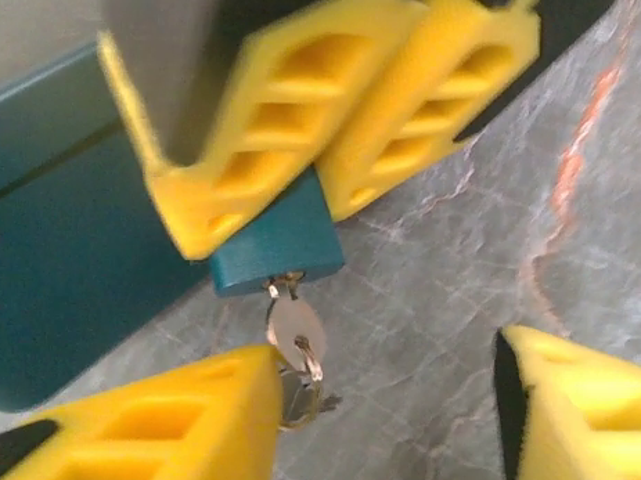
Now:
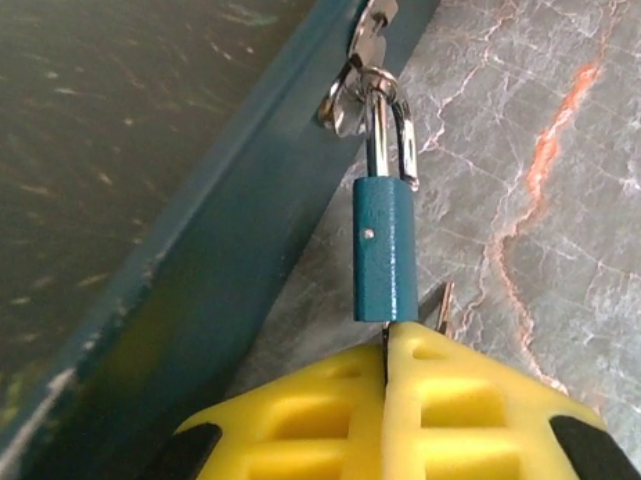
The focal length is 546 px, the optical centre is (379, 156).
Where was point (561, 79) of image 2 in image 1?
[580, 92]
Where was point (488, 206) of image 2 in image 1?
[517, 233]
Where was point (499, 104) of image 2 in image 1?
[521, 133]
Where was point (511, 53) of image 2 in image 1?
hidden
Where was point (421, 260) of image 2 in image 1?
[462, 292]
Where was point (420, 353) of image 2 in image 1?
moved
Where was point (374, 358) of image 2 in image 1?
on the gripper
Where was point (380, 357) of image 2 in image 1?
on the gripper
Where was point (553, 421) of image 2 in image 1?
on the gripper
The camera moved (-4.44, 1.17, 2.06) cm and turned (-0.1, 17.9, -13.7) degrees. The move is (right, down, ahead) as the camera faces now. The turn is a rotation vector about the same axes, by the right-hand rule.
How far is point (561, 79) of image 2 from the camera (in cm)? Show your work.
Same point in image 1: (580, 92)
Lens distortion: small
Without the rotation = (580, 92) rotated by (0.1, -17.9, 13.7) degrees = (411, 122)
Parallax in x = 411 − 561 = -150 px
Pixels from centre = 411 − 379 = 32 px
Depth = (focal length × move right − pixels from centre × move ahead) ÷ parallax = (546 × (-4.44) − 32 × 2.06) ÷ (-150) = (-2424.24 − 65.92) ÷ (-150) = -2490.16 ÷ (-150) = 16.6 cm
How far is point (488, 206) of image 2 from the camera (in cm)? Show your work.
Same point in image 1: (517, 233)
Lens distortion: small
Without the rotation = (517, 233) rotated by (0.1, -17.9, 13.7) degrees = (324, 240)
Parallax in x = 324 − 488 = -164 px
Pixels from centre = 324 − 379 = -55 px
Depth = (focal length × move right − pixels from centre × move ahead) ÷ parallax = (546 × (-4.44) − (-55) × 2.06) ÷ (-164) = (-2424.24 − (-113.3)) ÷ (-164) = -2310.94 ÷ (-164) = 14.1 cm
